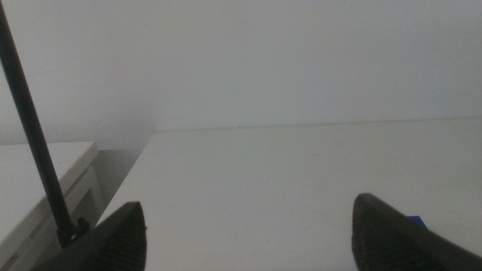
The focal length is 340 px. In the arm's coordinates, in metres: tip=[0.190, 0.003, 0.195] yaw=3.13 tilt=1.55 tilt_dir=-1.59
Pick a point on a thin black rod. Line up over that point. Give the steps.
Thin black rod: pixel (10, 60)
Spot straight below the gripper: below the image
Offset right in the image ≈ -0.259 m
Offset up in the image ≈ 0.293 m
Image right, in the arm's axes = (cos(yaw), sin(yaw)) = (cos(3.13), sin(3.13)) = (-1.000, 0.012)
Image up, in the arm's axes = (-sin(yaw), cos(yaw)) = (-0.012, -1.000)
Move = offset right × image right + offset up × image up = -0.259 × (-1.000, 0.012) + 0.293 × (-0.012, -1.000) = (0.255, -0.296) m
Target = tip + move = (0.190, 0.003) + (0.255, -0.296) = (0.445, -0.293) m
Length of the move = √(0.255² + (-0.296)²) = 0.391 m
Already lined up (within 0.02 m)? 0.391 ≥ 0.02, so no
